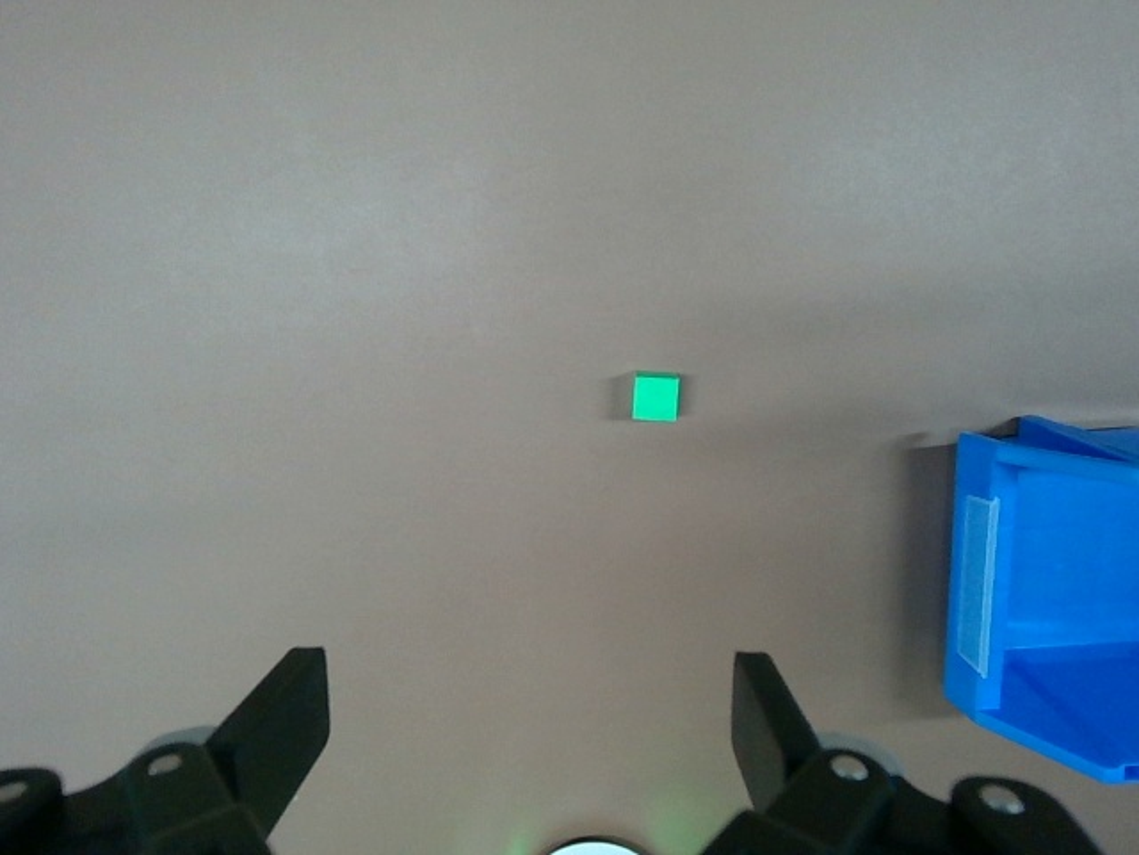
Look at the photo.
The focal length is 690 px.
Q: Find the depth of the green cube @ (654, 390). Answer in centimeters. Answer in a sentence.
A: The green cube @ (654, 390) has a depth from the camera of 55.2 centimeters.
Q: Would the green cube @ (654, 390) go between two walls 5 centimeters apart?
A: Yep.
